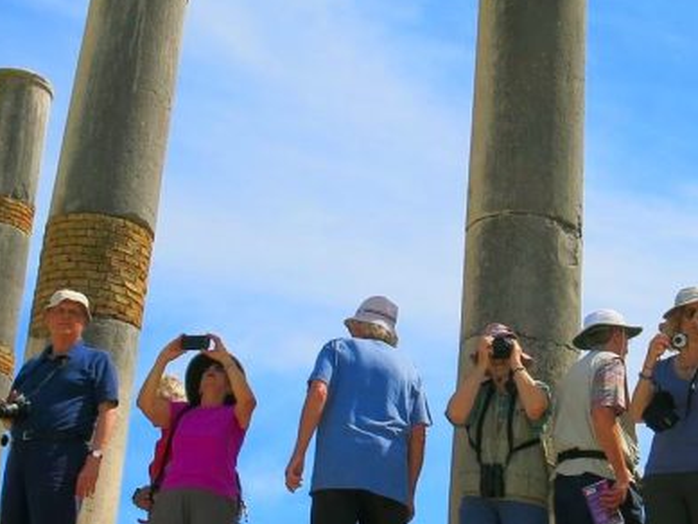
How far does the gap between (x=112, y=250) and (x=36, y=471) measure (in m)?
5.60

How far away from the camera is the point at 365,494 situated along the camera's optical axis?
900 cm

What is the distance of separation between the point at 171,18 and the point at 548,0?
4.24 meters

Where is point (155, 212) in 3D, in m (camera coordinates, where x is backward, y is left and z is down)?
(-15.01, 1.67, -0.43)

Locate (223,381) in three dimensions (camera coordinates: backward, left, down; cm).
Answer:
(-924, 66, 63)

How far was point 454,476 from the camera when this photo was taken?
434 inches

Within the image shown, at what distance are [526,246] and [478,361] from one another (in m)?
2.54

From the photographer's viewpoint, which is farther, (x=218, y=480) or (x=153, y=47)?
(x=153, y=47)

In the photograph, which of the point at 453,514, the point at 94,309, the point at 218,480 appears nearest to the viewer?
the point at 218,480

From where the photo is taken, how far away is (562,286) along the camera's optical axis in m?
11.7

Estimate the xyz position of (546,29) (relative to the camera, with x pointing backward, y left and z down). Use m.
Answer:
(-12.47, -1.43, -1.68)

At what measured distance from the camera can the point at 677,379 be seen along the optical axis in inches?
344

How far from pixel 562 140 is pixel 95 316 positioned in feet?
14.5

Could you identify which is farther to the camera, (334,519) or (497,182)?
(497,182)

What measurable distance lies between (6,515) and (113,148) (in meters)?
6.10

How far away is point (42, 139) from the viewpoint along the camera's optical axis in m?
21.3

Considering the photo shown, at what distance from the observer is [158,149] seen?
15.0 meters

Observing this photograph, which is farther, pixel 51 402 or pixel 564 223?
pixel 564 223

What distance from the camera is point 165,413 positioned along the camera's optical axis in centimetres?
933

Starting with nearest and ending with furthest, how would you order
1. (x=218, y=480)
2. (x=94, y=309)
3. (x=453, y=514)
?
(x=218, y=480)
(x=453, y=514)
(x=94, y=309)

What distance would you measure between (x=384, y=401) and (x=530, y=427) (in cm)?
80

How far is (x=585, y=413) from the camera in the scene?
905 cm

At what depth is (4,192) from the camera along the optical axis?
2069 centimetres
